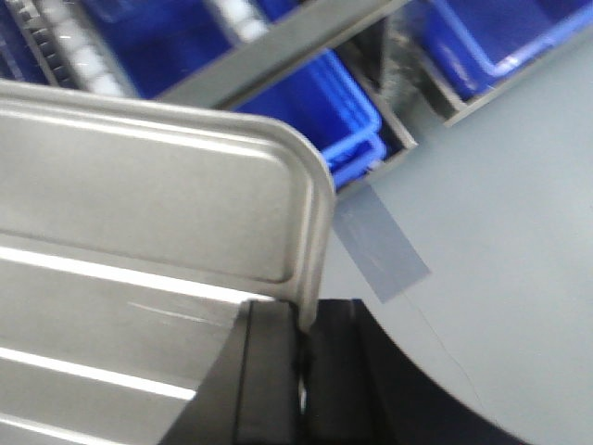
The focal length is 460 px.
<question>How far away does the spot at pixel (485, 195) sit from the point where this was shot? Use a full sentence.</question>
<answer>The depth at the spot at pixel (485, 195) is 970 millimetres.</answer>
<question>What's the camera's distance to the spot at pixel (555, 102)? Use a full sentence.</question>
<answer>The camera sees the spot at pixel (555, 102) at a depth of 1226 millimetres.</answer>
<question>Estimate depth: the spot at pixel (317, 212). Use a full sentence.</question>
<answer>The spot at pixel (317, 212) is at a depth of 116 millimetres.</answer>
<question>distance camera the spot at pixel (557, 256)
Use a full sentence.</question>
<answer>From the lens, the spot at pixel (557, 256) is about 986 millimetres away.</answer>
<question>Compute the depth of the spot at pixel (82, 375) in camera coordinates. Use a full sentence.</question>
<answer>The spot at pixel (82, 375) appears at a camera distance of 163 millimetres.</answer>
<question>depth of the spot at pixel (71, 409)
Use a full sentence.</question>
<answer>The spot at pixel (71, 409) is at a depth of 171 millimetres.</answer>
